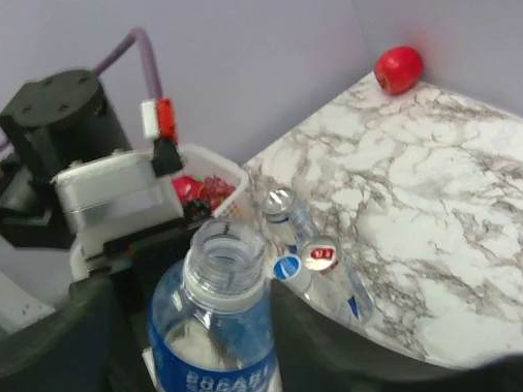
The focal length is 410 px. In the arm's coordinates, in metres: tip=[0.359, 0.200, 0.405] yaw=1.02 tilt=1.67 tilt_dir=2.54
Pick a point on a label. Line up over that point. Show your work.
Label: pixel (194, 388)
Spot straight below the gripper: (222, 325)
Error right in the image ≈ -0.025 m
Error up in the image ≈ -0.012 m
Image right, in the arm's axes = (cos(yaw), sin(yaw)) = (cos(1.02), sin(1.02)) = (0.523, 0.852)
Image up, in the arm's axes = (-sin(yaw), cos(yaw)) = (-0.852, 0.523)
Move = error right * image right + error up * image up = -0.025 * (0.523, 0.852) + (-0.012) * (-0.852, 0.523) = (-0.003, -0.028) m
New position = tip + move = (0.359, 0.200) + (-0.003, -0.028) = (0.356, 0.172) m
Distance to move = sqrt((-0.003)^2 + (-0.028)^2) = 0.028 m
Already lined up (within 0.02 m)? 0.028 >= 0.02, so no
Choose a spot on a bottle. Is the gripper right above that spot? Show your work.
Bottle: pixel (307, 283)
Spot straight below the gripper: (222, 325)
Error right in the image ≈ 0.006 m
Error up in the image ≈ 0.137 m
Image right, in the arm's axes = (cos(yaw), sin(yaw)) = (cos(1.02), sin(1.02)) = (0.523, 0.852)
Image up, in the arm's axes = (-sin(yaw), cos(yaw)) = (-0.852, 0.523)
Move = error right * image right + error up * image up = 0.006 * (0.523, 0.852) + 0.137 * (-0.852, 0.523) = (-0.114, 0.077) m
New position = tip + move = (0.359, 0.200) + (-0.114, 0.077) = (0.245, 0.277) m
Distance to move = sqrt((-0.114)^2 + 0.077^2) = 0.138 m
Lined up (within 0.02 m)? 0.138 >= 0.02, so no
